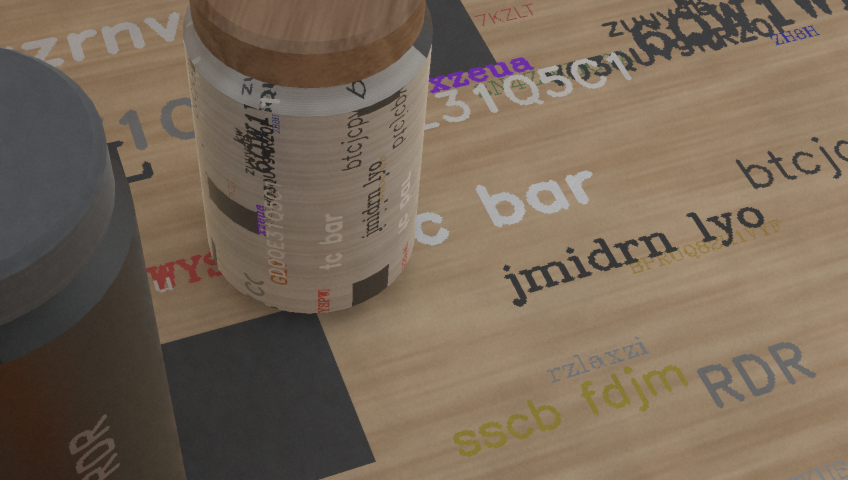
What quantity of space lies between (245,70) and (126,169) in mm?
121

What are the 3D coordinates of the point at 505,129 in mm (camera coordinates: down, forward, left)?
(-37, 424, -28)

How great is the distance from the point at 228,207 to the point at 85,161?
12.6 cm

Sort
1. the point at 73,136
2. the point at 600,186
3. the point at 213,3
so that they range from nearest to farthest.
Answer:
the point at 73,136
the point at 213,3
the point at 600,186

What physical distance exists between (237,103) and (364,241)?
62 millimetres

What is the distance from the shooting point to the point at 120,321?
232 mm

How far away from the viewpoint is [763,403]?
363 mm

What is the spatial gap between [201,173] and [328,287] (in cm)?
4.8

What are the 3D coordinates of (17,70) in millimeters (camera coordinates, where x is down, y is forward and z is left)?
(-31, 226, 73)

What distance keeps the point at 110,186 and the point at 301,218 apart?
0.369 ft

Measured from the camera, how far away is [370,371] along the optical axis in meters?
0.362

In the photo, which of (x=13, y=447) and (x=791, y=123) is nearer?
(x=13, y=447)

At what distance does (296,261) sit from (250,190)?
0.029 meters

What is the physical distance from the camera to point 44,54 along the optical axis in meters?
0.432

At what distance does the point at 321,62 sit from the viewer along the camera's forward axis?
0.290m

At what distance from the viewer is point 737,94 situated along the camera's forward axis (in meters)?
0.441

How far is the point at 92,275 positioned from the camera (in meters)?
0.221

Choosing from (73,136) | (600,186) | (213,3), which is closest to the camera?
(73,136)

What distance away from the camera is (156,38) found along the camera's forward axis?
44.0cm

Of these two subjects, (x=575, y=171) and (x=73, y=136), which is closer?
(x=73, y=136)

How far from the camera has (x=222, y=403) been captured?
353 millimetres

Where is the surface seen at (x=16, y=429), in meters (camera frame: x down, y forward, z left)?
(0.034, 0.227, 0.074)

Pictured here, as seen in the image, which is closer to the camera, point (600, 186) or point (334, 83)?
point (334, 83)
